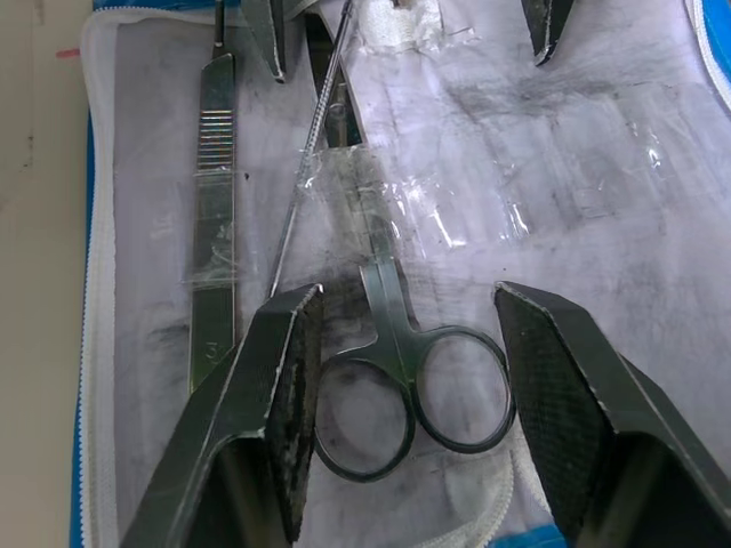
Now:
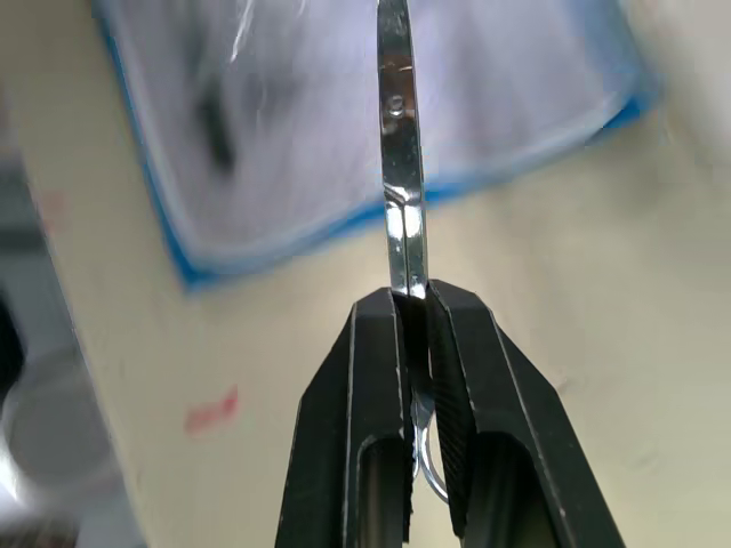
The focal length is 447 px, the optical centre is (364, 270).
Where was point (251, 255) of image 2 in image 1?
out of view
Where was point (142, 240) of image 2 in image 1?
out of view
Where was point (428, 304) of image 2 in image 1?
on the gripper
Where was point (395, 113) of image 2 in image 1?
moved
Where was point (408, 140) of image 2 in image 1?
moved
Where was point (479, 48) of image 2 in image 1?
[632, 329]
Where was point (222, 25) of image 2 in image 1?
[246, 242]
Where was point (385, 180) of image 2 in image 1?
moved
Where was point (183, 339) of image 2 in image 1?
out of view
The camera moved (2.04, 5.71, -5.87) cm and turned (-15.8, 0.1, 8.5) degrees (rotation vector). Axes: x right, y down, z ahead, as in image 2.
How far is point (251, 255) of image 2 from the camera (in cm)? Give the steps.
In image 1: out of view, so can't triangulate
Depth ≈ 15.7 cm
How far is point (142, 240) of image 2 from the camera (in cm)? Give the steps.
In image 1: out of view, so can't triangulate
Depth ≈ 15.8 cm
